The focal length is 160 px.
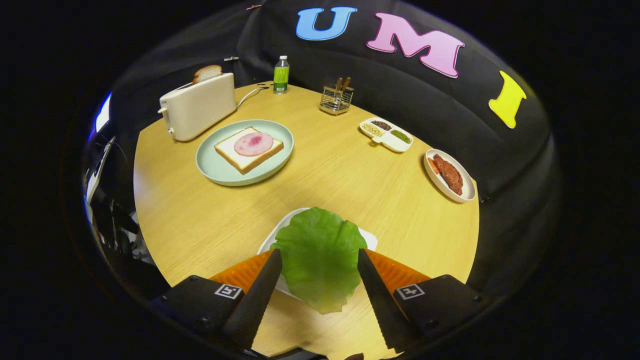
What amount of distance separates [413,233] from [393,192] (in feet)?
0.330

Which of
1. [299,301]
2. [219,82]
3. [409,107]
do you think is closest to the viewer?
[299,301]

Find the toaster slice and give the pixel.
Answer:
(207, 72)

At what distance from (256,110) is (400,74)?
52.6cm

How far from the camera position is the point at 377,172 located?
33.3cm

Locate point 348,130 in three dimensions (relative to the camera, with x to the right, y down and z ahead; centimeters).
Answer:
(6.7, -18.1, 43.2)

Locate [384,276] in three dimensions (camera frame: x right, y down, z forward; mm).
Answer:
(42, 72, 93)

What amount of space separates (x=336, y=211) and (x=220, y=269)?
20.2 cm

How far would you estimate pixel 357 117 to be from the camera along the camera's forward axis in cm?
49.8

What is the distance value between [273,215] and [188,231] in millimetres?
149

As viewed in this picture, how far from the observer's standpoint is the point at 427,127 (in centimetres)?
49.2

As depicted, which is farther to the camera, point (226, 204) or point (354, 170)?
point (354, 170)

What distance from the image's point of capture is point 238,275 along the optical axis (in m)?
0.089

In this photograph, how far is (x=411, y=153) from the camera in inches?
16.21

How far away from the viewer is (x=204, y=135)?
0.325m

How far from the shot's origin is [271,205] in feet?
0.798

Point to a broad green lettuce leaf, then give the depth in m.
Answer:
(320, 259), 0.144 m

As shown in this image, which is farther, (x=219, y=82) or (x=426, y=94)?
(x=426, y=94)

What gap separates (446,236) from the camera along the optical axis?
24.7 centimetres
